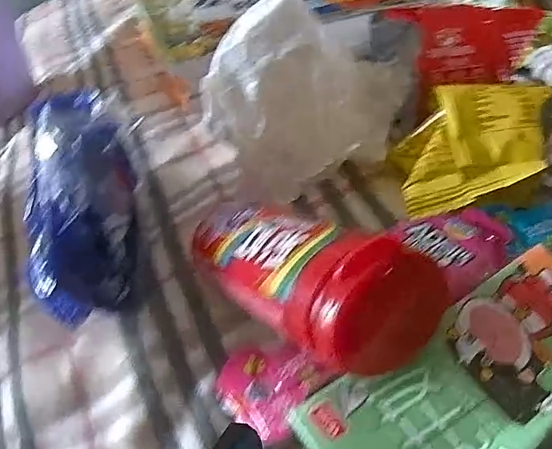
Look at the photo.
(1) From the camera's point of view, which is nearer: the red packet at pixel column 476, row 43 or the red candy tube at pixel column 324, row 279?
Solution: The red candy tube.
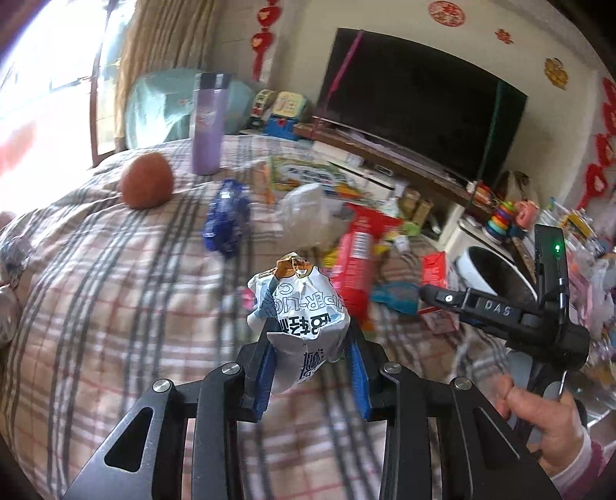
(2) From the camera's point of view, which is nearer: the purple flask at pixel column 207, row 125 or the white plastic bag at pixel column 308, row 209?
Solution: The white plastic bag.
